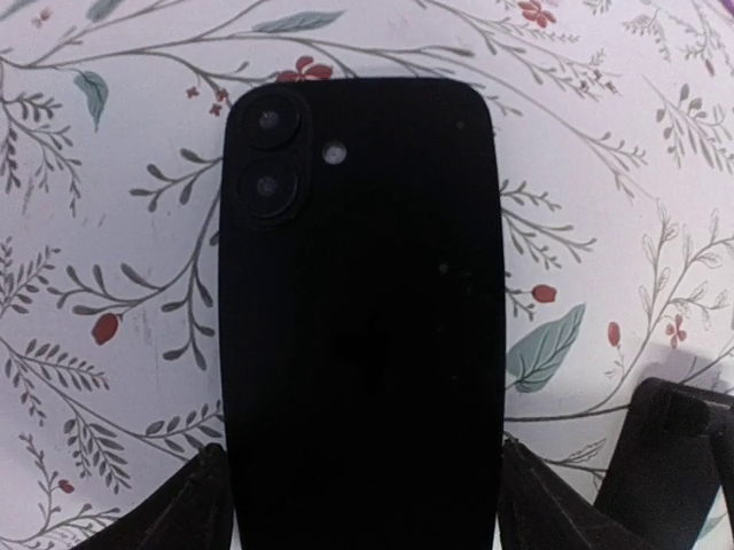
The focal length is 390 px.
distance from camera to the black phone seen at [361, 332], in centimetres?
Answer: 9.2 centimetres.
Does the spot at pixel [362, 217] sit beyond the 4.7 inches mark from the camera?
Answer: No.
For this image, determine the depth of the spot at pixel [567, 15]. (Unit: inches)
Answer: 4.5 inches.
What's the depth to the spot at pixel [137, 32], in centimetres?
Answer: 10.3 centimetres.
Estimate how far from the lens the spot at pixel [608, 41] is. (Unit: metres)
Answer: 0.116 metres.
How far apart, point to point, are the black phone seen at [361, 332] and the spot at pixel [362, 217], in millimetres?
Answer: 28 millimetres.
